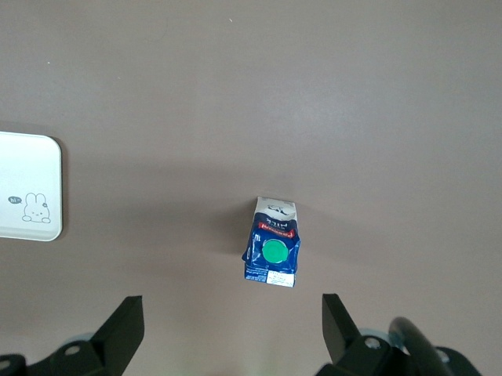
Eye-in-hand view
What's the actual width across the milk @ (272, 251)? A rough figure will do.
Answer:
72 millimetres
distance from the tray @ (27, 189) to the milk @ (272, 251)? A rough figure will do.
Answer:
539 millimetres
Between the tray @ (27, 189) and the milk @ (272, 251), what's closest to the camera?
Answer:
The milk
